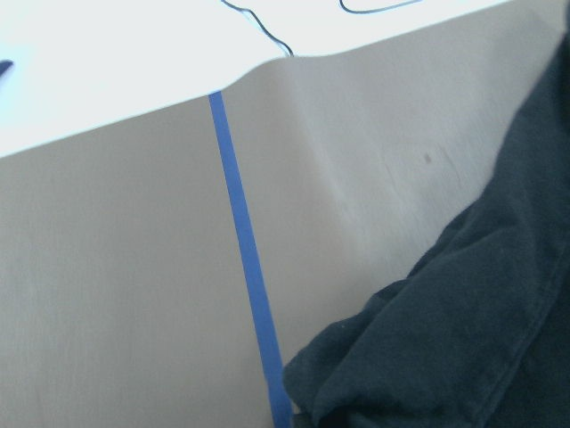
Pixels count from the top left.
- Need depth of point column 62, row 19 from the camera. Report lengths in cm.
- I'd say 62.1cm.
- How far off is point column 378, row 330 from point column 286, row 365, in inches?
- They're about 2.0in apart.
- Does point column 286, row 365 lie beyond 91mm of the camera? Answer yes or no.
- Yes
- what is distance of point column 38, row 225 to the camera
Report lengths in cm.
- Roughly 28.4cm from the viewpoint.
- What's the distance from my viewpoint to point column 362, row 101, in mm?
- 291mm from the camera.
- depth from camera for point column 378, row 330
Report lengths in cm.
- Close to 18.0cm.
